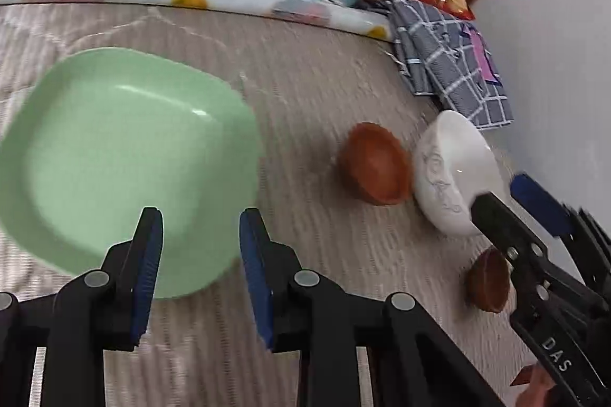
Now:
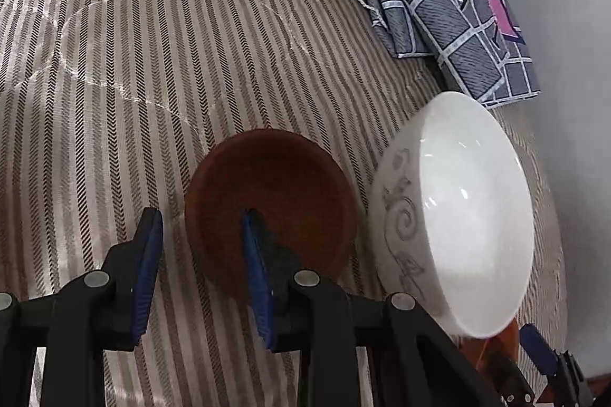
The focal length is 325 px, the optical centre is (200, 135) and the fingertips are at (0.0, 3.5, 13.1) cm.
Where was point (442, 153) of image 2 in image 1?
[449, 148]
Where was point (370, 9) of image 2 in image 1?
[399, 63]
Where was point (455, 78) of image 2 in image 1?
[452, 108]
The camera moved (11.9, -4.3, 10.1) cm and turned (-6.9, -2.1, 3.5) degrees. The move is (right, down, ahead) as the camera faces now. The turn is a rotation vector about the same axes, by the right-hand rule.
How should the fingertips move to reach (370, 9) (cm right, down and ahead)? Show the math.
Same point in image 1: (399, 63)
Lens distortion: too large to triangulate
Depth ≈ 22.8 cm
Right of the camera ≈ 14.1 cm
Down from the camera ≈ -10.4 cm
Offset = (right, down, depth) - fingertips = (14.1, -10.4, 22.8) - (0.0, 3.5, 13.1) = (14.1, -13.9, 9.7) cm
Would closing now pinch that exact spot? no
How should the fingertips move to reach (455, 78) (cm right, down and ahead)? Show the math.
Same point in image 1: (452, 108)
Lens distortion: too large to triangulate
Depth ≈ 17.7 cm
Right of the camera ≈ 18.3 cm
Down from the camera ≈ -4.1 cm
Offset = (right, down, depth) - fingertips = (18.3, -4.1, 17.7) - (0.0, 3.5, 13.1) = (18.3, -7.6, 4.6) cm
Would closing now pinch that exact spot? no
